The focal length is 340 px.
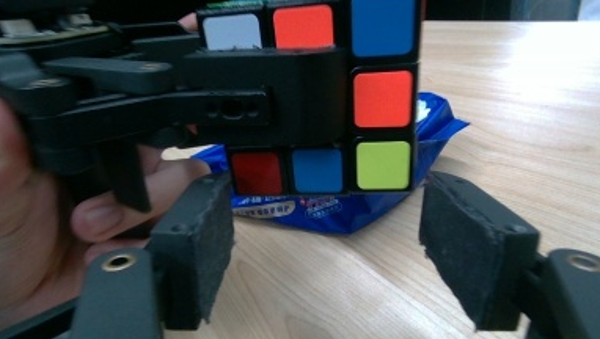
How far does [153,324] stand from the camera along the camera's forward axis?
0.061 meters

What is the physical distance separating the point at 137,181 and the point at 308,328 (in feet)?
0.434

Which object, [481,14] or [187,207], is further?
[481,14]

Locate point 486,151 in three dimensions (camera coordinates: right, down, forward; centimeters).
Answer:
(14.0, -1.4, 25.7)

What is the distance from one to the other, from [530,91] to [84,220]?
0.352 meters

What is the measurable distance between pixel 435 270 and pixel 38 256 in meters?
0.188

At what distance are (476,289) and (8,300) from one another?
17.2 cm

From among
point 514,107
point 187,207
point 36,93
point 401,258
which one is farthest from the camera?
point 514,107

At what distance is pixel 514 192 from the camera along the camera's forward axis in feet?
0.716

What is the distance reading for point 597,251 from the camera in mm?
173

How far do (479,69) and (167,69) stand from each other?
0.381 metres

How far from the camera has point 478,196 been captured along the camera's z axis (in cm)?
10.2

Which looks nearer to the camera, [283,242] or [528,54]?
[283,242]

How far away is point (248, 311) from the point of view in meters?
0.199

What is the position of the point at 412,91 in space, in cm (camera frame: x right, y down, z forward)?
(2.4, -1.7, 7.3)

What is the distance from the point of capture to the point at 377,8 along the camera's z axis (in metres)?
0.067

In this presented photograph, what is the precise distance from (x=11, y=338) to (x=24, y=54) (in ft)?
0.210

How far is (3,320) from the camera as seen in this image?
137 millimetres

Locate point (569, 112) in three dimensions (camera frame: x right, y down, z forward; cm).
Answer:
(21.3, -4.5, 26.9)

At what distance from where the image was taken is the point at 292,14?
70 mm

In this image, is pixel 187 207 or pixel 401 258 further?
pixel 401 258

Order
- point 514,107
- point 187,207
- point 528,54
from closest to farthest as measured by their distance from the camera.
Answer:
point 187,207
point 514,107
point 528,54

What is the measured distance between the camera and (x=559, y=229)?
7.40 inches
